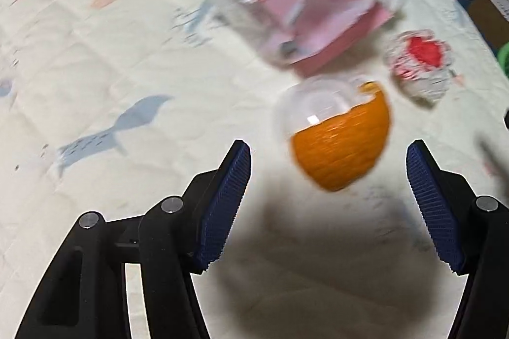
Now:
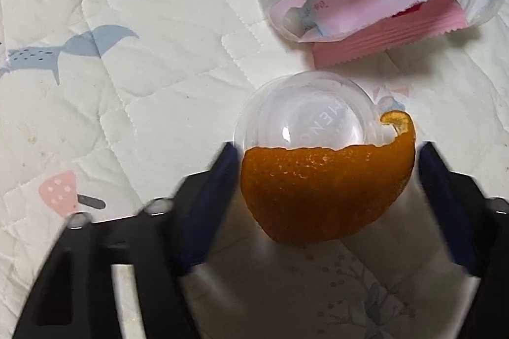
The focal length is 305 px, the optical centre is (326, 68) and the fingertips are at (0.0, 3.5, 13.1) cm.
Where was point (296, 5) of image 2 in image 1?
[286, 40]
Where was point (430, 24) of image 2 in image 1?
[369, 23]
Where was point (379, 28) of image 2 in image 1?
[339, 38]
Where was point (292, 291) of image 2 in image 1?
[353, 220]
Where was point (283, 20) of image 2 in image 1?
[277, 53]
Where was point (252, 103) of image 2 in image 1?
[276, 113]
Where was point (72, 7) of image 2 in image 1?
[103, 95]
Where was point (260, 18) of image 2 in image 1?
[254, 57]
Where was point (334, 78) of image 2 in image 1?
[321, 78]
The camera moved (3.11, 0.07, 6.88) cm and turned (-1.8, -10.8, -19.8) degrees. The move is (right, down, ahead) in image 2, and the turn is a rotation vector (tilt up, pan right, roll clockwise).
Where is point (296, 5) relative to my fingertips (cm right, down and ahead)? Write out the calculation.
Same point in image 1: (286, 40)
Lens distortion: small
Corrected for the turn = (286, 40) rotated by (1.8, 10.8, 19.8) degrees = (356, 29)
Disparity in x = 356 - 296 = 60 px
Pixels from centre = 356 - 326 = 30 px
Depth = (focal length × move right - pixels from centre × move ahead) / disparity = (305 × 3.11 - 30 × 6.88) / 60 = (948.55 - 206.4) / 60 = 742.15 / 60 = 12.4 cm
Right of the camera = (x - centre x) × depth / focal length = (296 - 326) × 12.4 / 305 = -1.2 cm
Down from the camera = (y - centre y) × depth / focal length = (5 - 68) × 12.4 / 305 = -2.6 cm
Offset = (right, down, depth) - fingertips = (-1.2, -2.6, 12.4) - (0.0, 3.5, 13.1) = (-1.2, -6.1, -0.7) cm
Is that point where the fingertips would close? no
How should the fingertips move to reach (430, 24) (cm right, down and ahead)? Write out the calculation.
Same point in image 1: (369, 23)
Lens distortion: too large to triangulate
Depth ≈ 13.5 cm
Right of the camera ≈ 4.9 cm
Down from the camera ≈ -2.1 cm
Offset = (right, down, depth) - fingertips = (4.9, -2.1, 13.5) - (0.0, 3.5, 13.1) = (4.9, -5.6, 0.4) cm
Is that point where the fingertips would close? no
